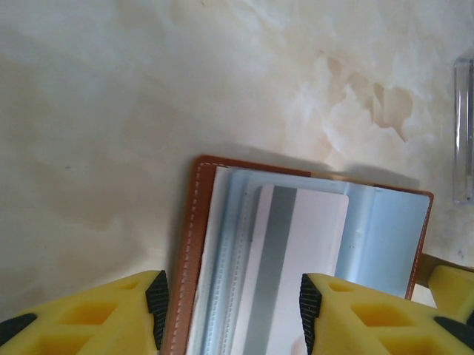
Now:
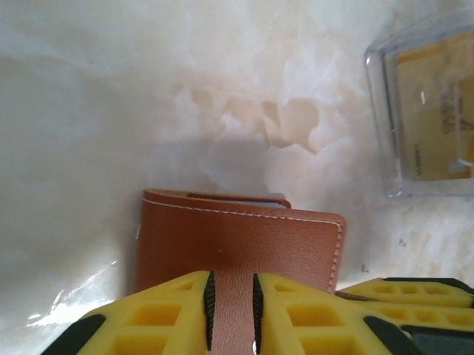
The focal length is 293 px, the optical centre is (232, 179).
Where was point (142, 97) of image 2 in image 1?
[296, 53]
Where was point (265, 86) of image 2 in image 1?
[378, 70]
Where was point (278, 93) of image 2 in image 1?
[386, 79]
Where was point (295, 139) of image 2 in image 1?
[392, 123]
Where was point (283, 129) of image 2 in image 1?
[385, 111]
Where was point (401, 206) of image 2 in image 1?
[464, 217]
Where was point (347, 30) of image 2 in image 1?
[445, 38]
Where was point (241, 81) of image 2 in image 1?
[363, 61]
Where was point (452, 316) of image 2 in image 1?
out of view
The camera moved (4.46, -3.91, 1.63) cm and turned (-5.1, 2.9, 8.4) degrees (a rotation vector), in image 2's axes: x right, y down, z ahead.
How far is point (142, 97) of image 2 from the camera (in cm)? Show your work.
In image 1: (296, 53)
Lens distortion: small
Without the rotation = (296, 53) rotated by (5.1, -2.9, -8.4) degrees = (262, 15)
Shift in x = 262 - 142 = 120 px
Pixels from centre = 262 - 232 = 30 px
Depth = (focal length * move right - pixels from centre * move ahead) / shift = (293 * 4.46 - 30 * 1.63) / 120 = (1306.78 - 48.9) / 120 = 1257.88 / 120 = 10.5 cm
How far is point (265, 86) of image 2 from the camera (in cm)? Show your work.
In image 1: (378, 70)
Lens distortion: small
Without the rotation = (378, 70) rotated by (5.1, -2.9, -8.4) degrees = (346, 22)
Shift in x = 346 - 265 = 81 px
Pixels from centre = 346 - 232 = 114 px
Depth = (focal length * move right - pixels from centre * move ahead) / shift = (293 * 4.46 - 114 * 1.63) / 81 = (1306.78 - 185.82) / 81 = 1120.96 / 81 = 13.8 cm
